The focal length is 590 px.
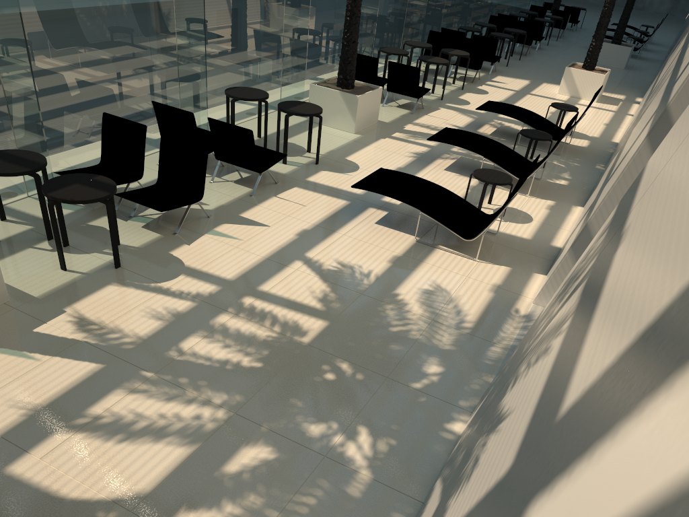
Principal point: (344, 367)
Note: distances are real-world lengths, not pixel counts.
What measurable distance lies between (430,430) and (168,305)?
283 cm

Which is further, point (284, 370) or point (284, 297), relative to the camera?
point (284, 297)

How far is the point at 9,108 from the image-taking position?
653 cm

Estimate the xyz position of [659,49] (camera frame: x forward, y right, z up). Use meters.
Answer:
(24.26, 13.03, 13.15)

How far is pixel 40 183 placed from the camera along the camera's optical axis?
238 inches

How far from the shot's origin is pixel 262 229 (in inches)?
284

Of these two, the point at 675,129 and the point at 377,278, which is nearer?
the point at 675,129

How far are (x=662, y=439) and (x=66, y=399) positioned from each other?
453 cm

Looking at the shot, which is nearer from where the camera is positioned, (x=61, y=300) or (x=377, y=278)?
(x=61, y=300)

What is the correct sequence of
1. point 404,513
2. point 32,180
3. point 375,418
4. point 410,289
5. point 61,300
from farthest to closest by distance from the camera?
point 32,180 > point 410,289 > point 61,300 > point 375,418 > point 404,513

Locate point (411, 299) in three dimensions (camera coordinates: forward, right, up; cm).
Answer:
(632, 72, 74)

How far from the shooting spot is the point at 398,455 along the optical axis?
449cm

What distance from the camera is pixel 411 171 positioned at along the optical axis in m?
9.42

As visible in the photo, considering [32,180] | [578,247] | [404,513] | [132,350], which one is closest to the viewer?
[404,513]

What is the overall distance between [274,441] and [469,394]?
5.91 feet

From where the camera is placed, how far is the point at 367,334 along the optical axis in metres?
5.70

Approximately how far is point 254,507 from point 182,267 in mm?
3284

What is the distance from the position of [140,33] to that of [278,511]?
22.9 feet

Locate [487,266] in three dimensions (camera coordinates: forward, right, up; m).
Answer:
(7.13, 1.74, 1.23)

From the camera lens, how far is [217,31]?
9013mm

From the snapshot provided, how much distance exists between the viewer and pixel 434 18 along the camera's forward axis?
16.4 meters

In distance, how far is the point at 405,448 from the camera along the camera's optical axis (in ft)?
14.9

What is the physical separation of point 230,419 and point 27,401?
1539mm
